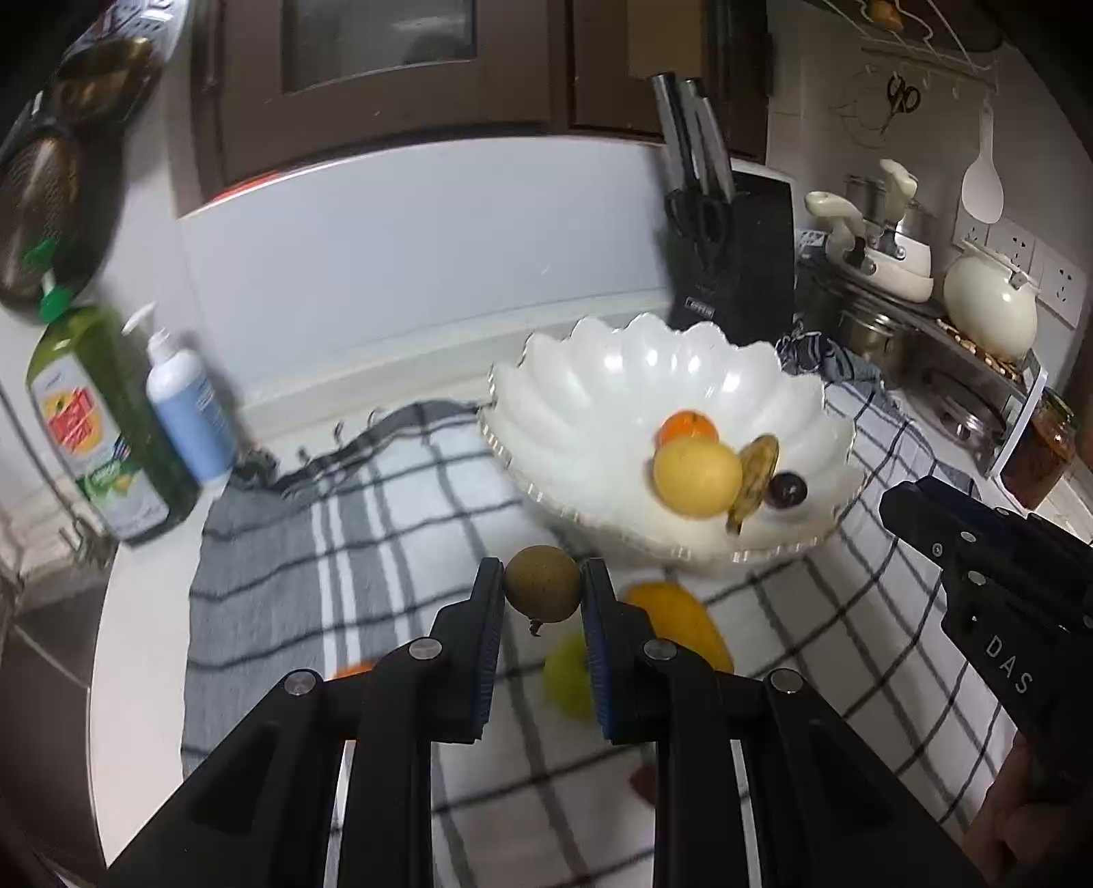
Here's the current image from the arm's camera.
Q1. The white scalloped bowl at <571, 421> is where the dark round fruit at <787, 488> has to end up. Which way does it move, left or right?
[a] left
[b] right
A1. a

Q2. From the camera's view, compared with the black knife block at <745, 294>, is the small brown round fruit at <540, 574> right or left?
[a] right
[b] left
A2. b

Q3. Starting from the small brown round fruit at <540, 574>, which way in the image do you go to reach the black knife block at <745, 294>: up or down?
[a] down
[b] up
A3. b

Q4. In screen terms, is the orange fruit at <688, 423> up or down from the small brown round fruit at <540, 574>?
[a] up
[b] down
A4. a

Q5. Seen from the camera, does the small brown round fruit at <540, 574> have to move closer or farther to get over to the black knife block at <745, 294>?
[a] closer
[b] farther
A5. b

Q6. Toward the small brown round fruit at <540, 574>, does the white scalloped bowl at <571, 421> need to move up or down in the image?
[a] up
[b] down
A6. b

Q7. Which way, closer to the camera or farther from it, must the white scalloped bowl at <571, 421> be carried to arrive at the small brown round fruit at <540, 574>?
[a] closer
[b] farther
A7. a

